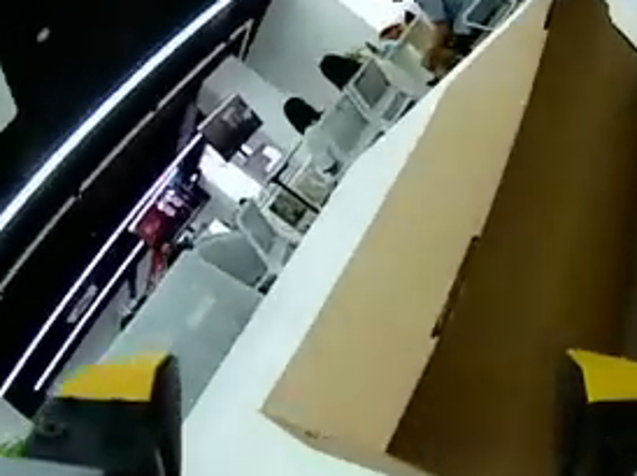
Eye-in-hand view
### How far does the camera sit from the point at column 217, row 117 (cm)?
387.8 centimeters, roughly.

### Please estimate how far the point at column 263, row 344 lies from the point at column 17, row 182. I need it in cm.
Straight line: 362.2 centimeters.

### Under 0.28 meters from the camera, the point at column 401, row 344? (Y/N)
Y

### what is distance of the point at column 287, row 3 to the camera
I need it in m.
The point at column 287, row 3 sits about 4.897 meters away.

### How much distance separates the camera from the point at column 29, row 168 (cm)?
That's 356.7 centimeters.

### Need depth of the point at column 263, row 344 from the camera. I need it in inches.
It's about 34.3 inches away.

